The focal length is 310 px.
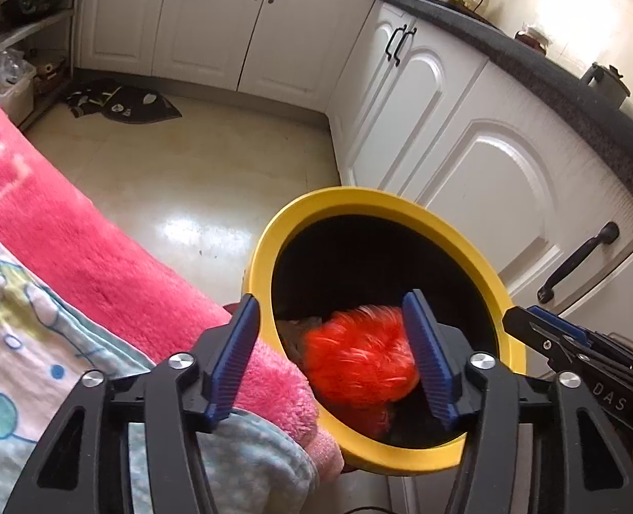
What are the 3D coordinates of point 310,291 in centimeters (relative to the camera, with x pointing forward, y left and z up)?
(38.4, 0.7, -4.2)

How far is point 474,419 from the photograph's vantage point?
0.213 feet

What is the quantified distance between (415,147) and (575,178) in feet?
1.292

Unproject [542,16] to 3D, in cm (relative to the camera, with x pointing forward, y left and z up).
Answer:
(71.0, -90.0, 92.7)

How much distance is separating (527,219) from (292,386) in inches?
13.95

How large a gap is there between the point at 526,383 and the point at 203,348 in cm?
9.8

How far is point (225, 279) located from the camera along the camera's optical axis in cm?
81.2

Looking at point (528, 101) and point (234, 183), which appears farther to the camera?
point (234, 183)

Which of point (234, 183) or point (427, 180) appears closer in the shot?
point (427, 180)

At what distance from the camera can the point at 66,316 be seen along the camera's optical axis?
4.05 inches

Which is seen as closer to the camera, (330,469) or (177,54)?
(330,469)

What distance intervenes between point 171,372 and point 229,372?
0.019m

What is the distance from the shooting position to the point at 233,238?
2.945ft

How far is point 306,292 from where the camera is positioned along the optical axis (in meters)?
0.382

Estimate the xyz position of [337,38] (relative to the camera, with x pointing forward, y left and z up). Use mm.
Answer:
(1044, -81, 877)

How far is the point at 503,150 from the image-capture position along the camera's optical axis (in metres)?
0.378

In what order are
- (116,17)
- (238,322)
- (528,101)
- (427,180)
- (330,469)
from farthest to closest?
(116,17)
(427,180)
(528,101)
(330,469)
(238,322)

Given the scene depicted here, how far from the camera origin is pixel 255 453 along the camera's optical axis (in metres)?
0.102

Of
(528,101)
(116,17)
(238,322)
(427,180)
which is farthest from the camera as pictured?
(116,17)

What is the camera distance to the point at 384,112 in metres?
0.785

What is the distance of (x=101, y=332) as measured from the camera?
0.353 feet

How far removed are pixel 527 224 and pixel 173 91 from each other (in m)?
1.432

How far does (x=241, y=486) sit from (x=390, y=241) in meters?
0.299
